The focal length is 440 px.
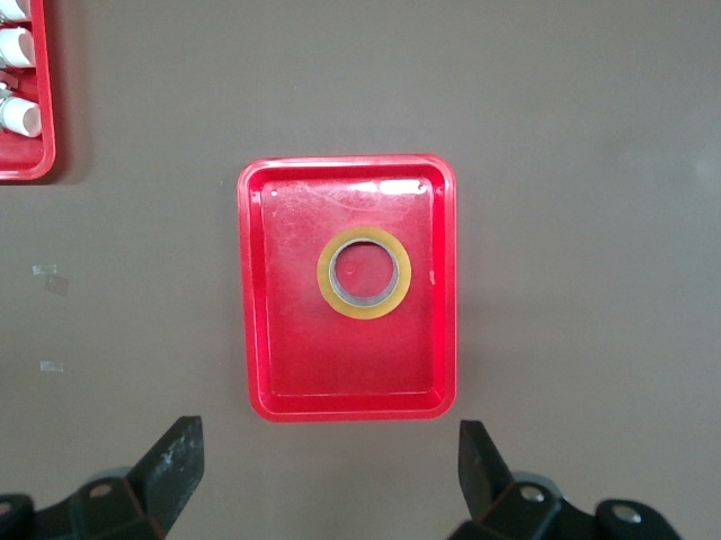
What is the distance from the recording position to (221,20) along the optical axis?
0.538 metres

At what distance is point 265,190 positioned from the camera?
55.5 cm

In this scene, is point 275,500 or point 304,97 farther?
point 275,500

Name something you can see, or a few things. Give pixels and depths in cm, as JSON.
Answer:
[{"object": "roll", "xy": [365, 275], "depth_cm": 57.0}, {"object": "red tray", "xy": [260, 383], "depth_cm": 56.3}]

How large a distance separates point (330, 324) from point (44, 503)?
1.575ft

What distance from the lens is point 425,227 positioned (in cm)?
56.3

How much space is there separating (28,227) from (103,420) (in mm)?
276

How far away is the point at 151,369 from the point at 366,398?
0.294 m

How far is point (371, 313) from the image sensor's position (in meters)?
0.522

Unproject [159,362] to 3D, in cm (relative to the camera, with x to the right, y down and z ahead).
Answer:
(-27.5, 12.3, 58.6)

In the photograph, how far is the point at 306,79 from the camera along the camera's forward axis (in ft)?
1.788

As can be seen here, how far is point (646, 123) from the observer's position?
1.795ft

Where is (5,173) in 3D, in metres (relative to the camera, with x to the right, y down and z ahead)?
(-0.443, -0.121, 0.534)

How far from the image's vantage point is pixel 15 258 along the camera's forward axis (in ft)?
1.874

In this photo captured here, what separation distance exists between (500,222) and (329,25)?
0.328 metres

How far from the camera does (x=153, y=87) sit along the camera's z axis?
1.794ft

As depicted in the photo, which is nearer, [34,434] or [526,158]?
[526,158]
